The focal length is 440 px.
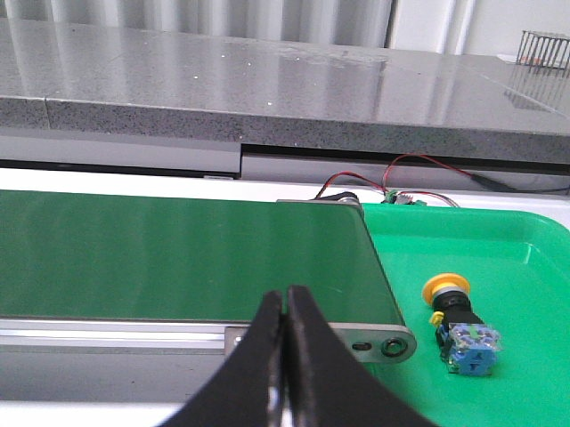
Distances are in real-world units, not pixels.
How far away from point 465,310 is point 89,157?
1.514 ft

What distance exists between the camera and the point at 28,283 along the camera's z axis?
27.6 centimetres

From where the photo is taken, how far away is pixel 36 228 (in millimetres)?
328

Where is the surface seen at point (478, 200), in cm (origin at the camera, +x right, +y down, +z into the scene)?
(25.4, -0.3, 57.0)

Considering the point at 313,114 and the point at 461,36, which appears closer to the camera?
the point at 313,114

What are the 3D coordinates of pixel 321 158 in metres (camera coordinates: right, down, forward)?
(0.052, -0.058, 0.569)

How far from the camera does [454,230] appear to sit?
0.475m

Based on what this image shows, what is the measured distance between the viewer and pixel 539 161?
22.03 inches

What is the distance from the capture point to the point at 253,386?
7.1 centimetres

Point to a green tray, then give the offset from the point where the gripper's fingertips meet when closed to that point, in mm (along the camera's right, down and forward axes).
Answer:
[525,258], offset (250, 25, 343)

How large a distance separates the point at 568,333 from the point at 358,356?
21.6cm

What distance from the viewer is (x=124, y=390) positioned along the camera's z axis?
0.938ft

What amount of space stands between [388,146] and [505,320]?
0.245 metres

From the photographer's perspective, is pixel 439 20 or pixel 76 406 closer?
pixel 76 406

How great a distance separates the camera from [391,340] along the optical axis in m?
0.262

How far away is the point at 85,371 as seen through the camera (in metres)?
0.276

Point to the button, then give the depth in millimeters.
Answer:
(459, 323), 324 millimeters

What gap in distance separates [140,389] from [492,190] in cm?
50.8

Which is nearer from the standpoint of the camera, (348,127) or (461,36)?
(348,127)
